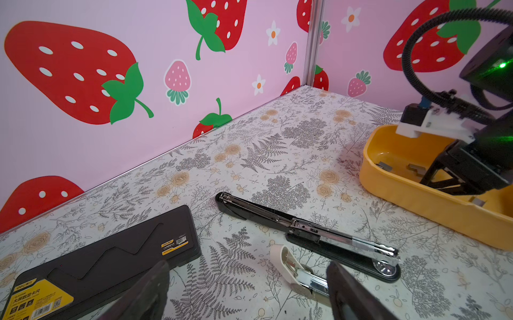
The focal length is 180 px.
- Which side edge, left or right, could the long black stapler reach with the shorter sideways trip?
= right
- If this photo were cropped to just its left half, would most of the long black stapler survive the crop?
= no
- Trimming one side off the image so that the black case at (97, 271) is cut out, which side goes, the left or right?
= left
